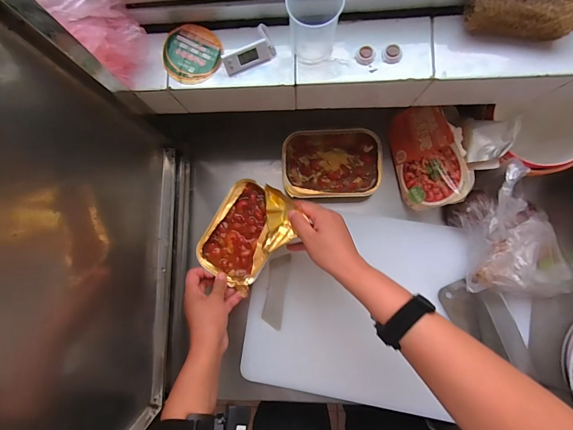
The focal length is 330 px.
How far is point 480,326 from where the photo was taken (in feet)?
1.71

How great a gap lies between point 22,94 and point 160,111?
21.1cm

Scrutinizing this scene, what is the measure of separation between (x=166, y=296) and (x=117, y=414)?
0.540 ft

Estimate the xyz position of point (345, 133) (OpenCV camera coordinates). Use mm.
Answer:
(95, -133, 542)

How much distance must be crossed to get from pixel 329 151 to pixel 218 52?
9.63 inches

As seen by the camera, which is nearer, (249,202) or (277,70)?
(277,70)

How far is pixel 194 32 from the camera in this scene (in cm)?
38.3

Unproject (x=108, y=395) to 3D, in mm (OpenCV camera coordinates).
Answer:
(-245, 248, 438)

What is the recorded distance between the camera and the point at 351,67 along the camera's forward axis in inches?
14.70

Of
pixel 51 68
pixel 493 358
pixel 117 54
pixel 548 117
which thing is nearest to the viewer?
pixel 51 68

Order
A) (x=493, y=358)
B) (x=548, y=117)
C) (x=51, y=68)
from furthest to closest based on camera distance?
(x=548, y=117), (x=493, y=358), (x=51, y=68)

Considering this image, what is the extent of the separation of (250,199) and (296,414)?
1.290ft

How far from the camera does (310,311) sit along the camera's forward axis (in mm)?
537

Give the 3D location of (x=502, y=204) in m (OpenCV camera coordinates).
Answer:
(0.269, -0.013, 0.427)

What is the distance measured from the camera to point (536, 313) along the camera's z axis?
536 mm

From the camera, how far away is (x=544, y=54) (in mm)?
369

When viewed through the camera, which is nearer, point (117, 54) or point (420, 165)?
point (117, 54)

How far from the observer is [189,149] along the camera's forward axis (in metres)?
0.59

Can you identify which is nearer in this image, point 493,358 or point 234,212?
point 493,358

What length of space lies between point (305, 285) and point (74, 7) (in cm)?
45.4

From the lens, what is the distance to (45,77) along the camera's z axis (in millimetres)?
266

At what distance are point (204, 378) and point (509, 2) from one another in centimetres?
51.3

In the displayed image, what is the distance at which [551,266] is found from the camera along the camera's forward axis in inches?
18.14
